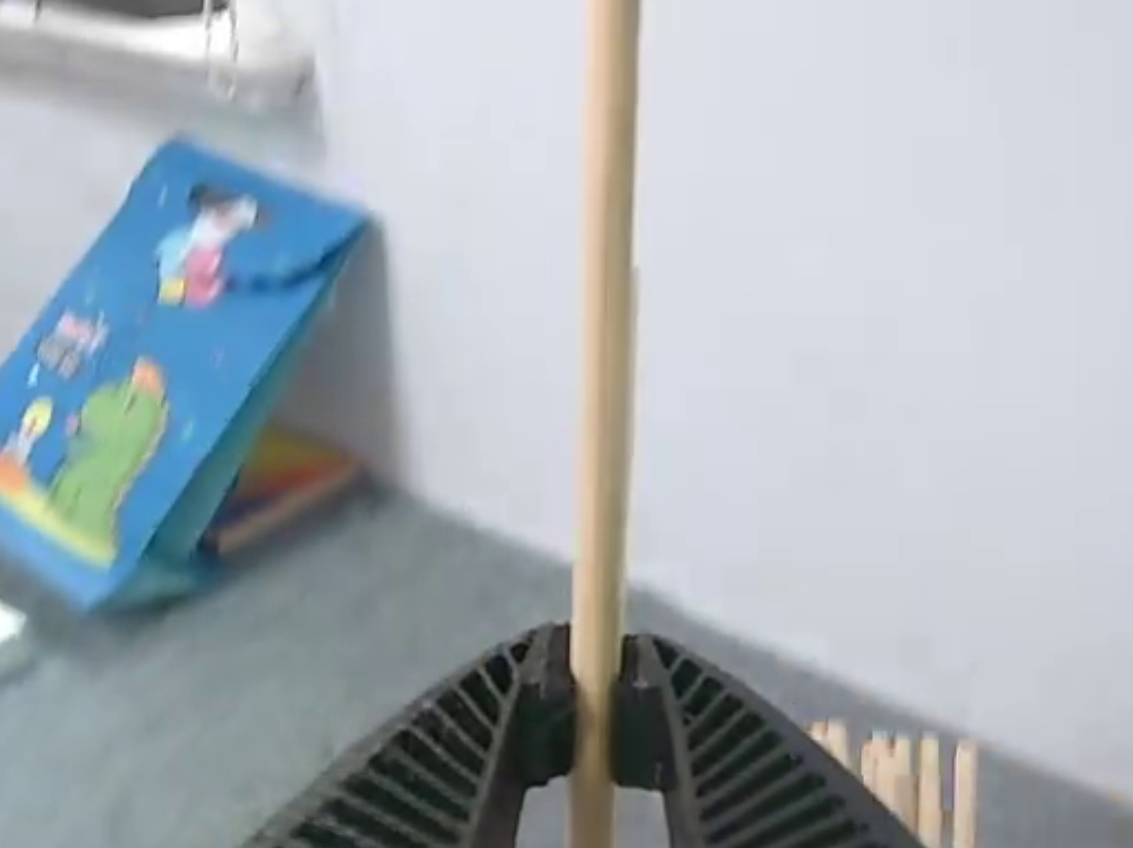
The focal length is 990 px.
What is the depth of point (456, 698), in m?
0.11
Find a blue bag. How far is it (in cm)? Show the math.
Location: (133, 400)
Endpoints: (46, 582), (233, 162)
Size in pixels = √((233 − 46)² + (582 − 162)²) = 460 px
Actual size ≈ 25.2 cm
Depth = focal length × actual size ÷ size in pixels = 990 × 25.2 ÷ 460 = 54.2 cm
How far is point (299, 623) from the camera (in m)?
0.53
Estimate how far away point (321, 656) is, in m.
0.51
